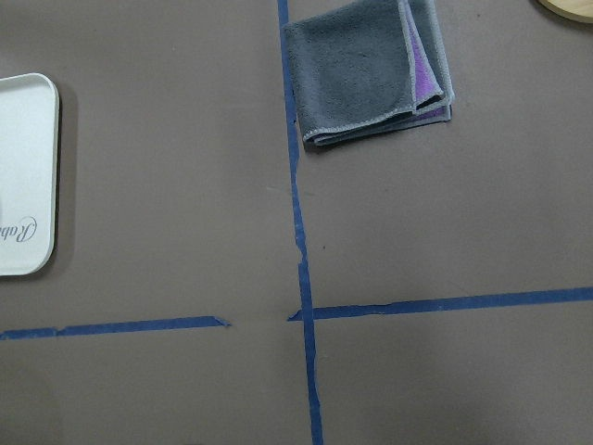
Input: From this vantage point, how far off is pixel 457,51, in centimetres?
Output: Roughly 37 centimetres
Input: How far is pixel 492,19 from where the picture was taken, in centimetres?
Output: Roughly 37 centimetres
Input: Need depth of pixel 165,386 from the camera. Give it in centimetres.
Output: Roughly 41 centimetres
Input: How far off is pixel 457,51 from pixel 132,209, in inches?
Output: Roughly 13 inches
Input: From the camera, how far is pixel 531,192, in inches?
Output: Roughly 14 inches
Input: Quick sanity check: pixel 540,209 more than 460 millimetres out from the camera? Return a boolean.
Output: False
